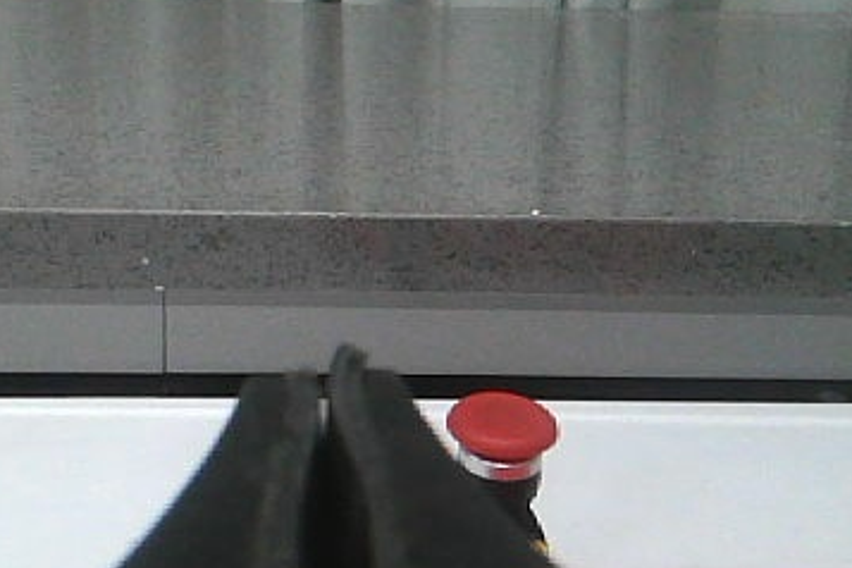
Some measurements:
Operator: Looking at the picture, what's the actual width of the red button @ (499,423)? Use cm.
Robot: I'd say 3.7cm.
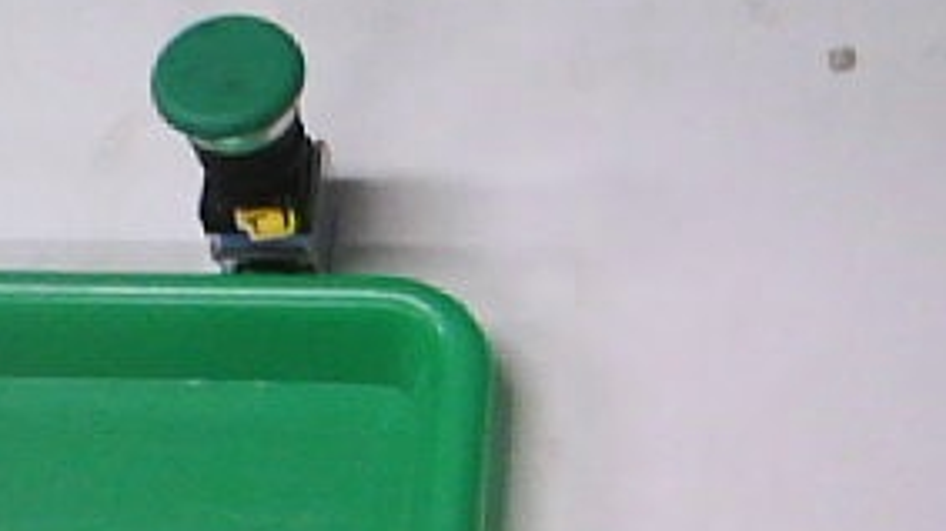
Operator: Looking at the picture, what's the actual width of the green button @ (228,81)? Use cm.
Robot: I'd say 3.7cm.
